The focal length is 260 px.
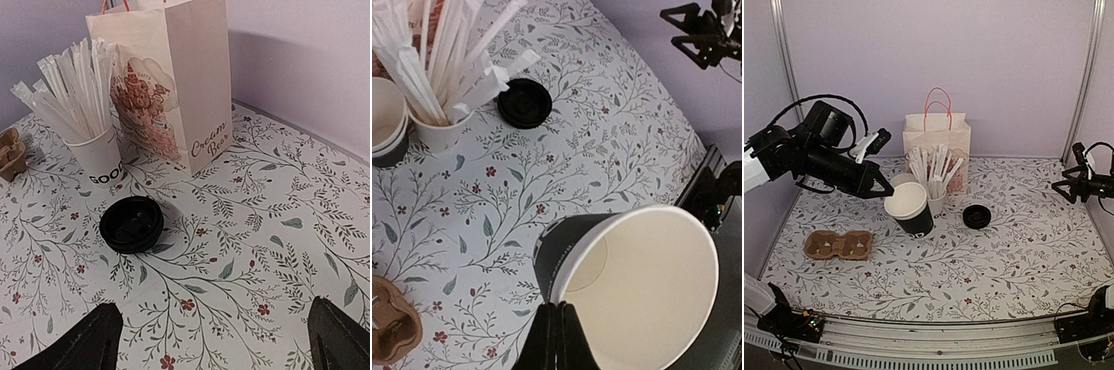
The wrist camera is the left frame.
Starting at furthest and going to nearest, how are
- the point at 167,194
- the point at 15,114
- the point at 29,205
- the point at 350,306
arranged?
the point at 15,114 > the point at 29,205 > the point at 167,194 > the point at 350,306

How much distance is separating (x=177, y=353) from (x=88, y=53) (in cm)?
42.8

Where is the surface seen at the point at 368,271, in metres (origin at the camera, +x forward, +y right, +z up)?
(0.272, 0.237, -0.115)

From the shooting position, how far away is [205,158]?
0.440 meters

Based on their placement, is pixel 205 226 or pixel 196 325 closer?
pixel 196 325

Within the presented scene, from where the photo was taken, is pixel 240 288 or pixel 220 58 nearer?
pixel 240 288

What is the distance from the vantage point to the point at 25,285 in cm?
33.5

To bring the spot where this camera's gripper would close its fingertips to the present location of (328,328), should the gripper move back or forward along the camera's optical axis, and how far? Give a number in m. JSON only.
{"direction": "back", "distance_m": 0.018}

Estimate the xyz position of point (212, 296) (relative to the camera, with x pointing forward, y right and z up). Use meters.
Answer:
(0.296, 0.031, -0.134)

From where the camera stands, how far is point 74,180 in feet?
1.586

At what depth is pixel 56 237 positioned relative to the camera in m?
0.392

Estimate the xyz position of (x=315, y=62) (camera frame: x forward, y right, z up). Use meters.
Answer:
(0.397, 0.231, 0.223)

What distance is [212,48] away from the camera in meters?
0.330

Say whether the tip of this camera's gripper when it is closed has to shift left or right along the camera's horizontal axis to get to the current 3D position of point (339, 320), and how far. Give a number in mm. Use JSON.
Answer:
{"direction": "right", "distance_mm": 41}

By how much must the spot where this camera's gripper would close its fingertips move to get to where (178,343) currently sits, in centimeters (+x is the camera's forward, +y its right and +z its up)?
(16.9, -2.1, -12.7)

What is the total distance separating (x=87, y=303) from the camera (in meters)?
0.309

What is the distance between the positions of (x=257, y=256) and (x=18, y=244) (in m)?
0.394

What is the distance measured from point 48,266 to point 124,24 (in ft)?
1.196

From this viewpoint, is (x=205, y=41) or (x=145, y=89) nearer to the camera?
(x=205, y=41)

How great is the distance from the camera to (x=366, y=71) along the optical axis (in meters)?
0.329

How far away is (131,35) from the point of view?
308 mm

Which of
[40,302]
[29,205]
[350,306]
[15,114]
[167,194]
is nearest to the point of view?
[350,306]

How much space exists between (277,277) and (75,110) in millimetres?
346

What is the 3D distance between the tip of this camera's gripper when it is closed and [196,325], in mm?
211

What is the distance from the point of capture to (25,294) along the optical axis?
1.063 ft

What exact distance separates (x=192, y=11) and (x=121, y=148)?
1.043 ft

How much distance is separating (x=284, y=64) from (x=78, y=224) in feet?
1.572
